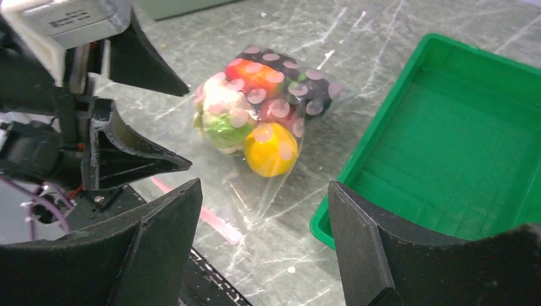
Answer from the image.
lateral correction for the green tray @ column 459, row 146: right
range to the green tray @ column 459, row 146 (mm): 427
